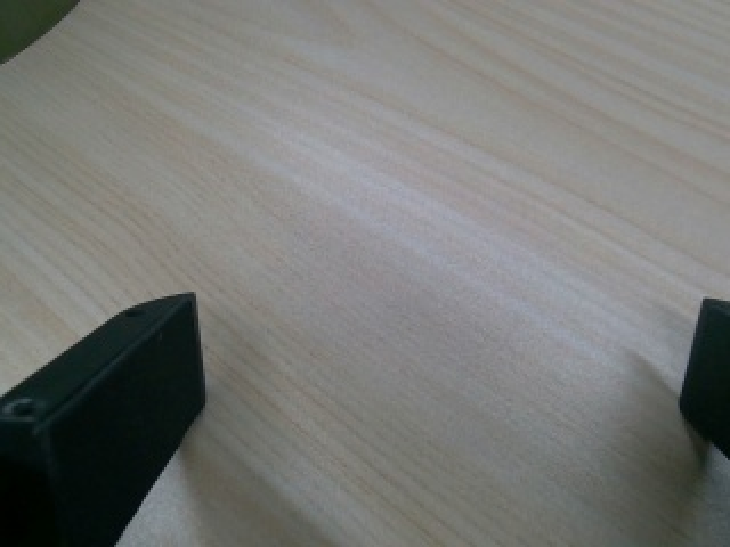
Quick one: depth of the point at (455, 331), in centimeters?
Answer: ~10.5 cm
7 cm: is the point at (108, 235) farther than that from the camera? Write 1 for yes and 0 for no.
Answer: 1
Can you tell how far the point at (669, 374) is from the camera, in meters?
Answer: ~0.098 m
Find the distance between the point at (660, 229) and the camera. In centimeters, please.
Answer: ~11.3 cm
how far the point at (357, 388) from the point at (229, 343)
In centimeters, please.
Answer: ~2.9 cm
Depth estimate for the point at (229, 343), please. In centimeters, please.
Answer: ~10.6 cm
